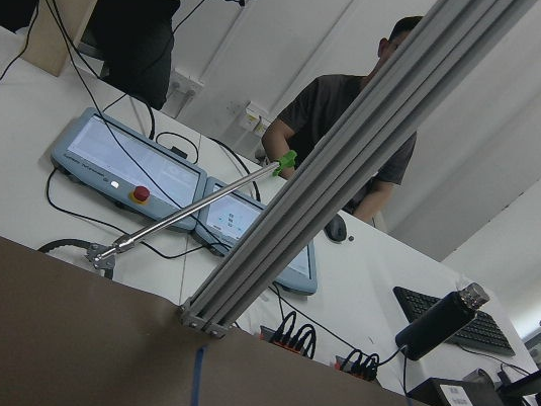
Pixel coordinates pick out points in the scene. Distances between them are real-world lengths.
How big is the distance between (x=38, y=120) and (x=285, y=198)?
63.7 centimetres

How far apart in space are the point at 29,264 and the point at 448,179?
2.319 metres

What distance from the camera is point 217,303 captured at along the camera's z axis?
1.998ft

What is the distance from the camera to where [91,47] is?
131.1cm

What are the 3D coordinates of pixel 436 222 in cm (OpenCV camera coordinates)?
(86.9, 10.0, 250.8)

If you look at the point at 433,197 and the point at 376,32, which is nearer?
the point at 376,32

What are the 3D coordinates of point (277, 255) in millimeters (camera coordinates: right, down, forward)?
(8, 63, 566)

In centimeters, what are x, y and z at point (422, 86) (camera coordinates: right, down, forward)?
(14.3, -11.0, 44.8)

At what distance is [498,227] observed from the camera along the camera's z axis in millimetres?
2268

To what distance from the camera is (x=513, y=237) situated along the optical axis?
2320 mm

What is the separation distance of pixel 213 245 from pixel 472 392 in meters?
0.632

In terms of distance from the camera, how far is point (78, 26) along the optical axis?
1006 millimetres

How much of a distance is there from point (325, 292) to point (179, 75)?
5.407 feet

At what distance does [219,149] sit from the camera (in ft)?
4.165

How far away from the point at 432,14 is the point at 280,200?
0.776ft

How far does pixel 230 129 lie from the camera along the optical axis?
2.636 meters

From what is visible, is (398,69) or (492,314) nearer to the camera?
(398,69)

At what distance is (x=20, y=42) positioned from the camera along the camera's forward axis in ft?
3.457

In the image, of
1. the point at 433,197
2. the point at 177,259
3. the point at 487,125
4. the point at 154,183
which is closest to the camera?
the point at 177,259

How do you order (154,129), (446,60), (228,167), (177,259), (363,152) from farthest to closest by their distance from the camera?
1. (228,167)
2. (154,129)
3. (177,259)
4. (363,152)
5. (446,60)

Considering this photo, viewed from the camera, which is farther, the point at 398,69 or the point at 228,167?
the point at 228,167

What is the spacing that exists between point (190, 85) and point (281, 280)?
168.8cm

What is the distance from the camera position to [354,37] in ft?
7.807
